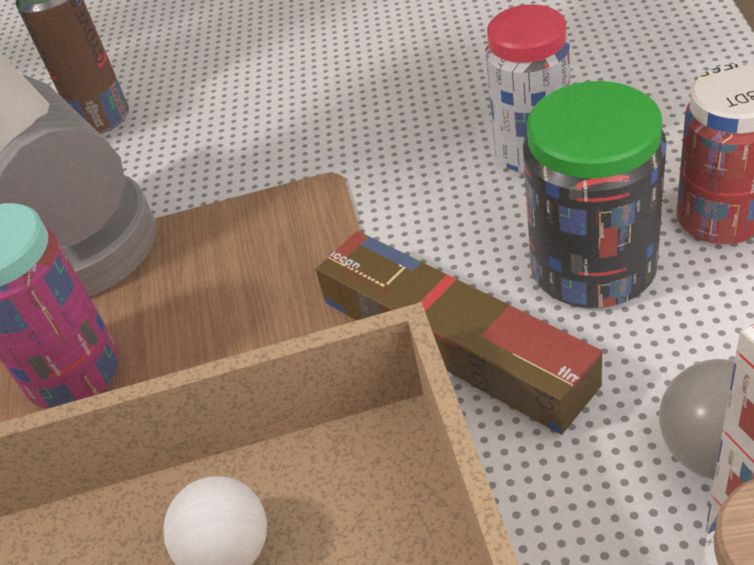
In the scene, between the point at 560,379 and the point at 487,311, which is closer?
the point at 560,379

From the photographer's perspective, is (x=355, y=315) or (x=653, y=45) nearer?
(x=355, y=315)

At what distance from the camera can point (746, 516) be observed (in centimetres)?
39.8

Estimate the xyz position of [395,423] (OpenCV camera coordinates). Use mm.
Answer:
(12, 88, 594)

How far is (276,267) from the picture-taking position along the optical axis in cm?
71.2

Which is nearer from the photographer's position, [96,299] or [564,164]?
[564,164]

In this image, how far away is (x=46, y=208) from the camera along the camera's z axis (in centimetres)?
66.4

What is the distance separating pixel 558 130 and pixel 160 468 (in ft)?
1.05

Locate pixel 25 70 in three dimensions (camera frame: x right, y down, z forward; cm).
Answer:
(-35.9, -21.6, 97.4)

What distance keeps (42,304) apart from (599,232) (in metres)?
0.34

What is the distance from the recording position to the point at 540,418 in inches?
22.65

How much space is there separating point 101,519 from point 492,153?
0.41 metres

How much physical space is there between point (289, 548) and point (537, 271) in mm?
245

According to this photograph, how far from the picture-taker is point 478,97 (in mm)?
820

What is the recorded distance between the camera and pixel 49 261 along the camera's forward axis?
578mm

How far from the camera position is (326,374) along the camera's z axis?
57.0cm

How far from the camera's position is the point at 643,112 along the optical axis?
0.57 meters
